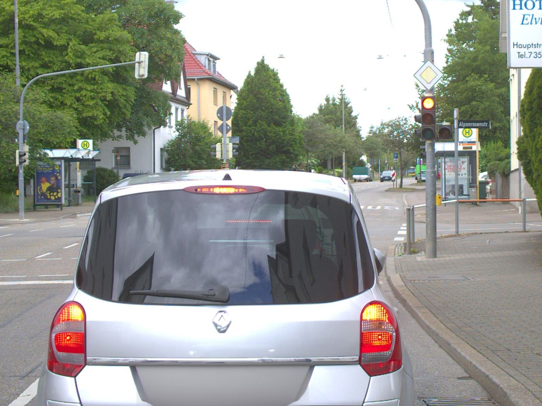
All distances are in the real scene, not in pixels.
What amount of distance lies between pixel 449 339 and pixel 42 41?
55147mm

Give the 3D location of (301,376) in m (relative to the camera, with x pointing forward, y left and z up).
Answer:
(4.73, -0.12, -0.70)

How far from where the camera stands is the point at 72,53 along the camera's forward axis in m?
63.8

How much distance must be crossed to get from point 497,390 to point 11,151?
42451 mm

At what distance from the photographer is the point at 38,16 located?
61743 mm

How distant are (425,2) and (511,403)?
1454 cm

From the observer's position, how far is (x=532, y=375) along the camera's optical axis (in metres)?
8.56

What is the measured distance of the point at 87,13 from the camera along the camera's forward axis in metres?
64.2

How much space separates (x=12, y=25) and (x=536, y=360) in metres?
57.1

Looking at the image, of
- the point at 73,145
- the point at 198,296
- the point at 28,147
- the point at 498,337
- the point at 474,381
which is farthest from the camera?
the point at 73,145

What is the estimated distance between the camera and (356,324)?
4841 mm

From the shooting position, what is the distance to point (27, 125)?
50.7m

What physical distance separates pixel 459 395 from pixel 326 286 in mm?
3819

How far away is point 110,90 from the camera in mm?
62063

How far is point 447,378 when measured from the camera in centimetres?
901

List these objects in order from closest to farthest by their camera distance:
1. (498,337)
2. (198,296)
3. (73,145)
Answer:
(198,296)
(498,337)
(73,145)

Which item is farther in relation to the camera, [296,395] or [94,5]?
[94,5]

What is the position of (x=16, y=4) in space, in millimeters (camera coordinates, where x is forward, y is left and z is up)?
(62278, 13645, 10582)

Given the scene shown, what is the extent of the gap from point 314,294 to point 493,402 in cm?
374

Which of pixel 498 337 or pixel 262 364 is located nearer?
pixel 262 364

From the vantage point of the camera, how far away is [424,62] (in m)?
21.2

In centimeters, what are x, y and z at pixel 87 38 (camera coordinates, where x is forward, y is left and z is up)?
(6402, 1011, 901)

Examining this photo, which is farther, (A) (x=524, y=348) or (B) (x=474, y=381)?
(A) (x=524, y=348)
